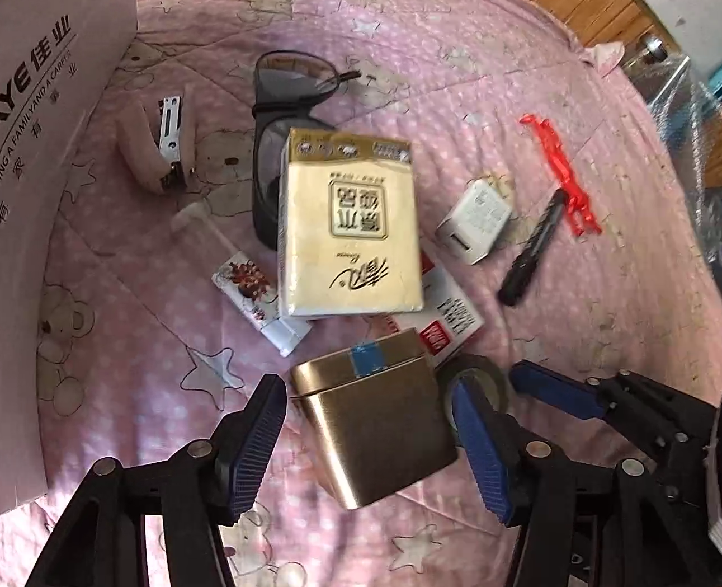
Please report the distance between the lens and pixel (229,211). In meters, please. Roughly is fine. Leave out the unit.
0.16
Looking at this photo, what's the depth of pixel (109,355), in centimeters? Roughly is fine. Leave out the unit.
12
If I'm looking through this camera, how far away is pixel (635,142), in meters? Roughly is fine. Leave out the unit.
0.42
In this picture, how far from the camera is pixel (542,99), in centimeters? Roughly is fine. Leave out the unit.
31
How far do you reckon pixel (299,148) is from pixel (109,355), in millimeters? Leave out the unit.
118
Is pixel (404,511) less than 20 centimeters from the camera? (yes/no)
Yes
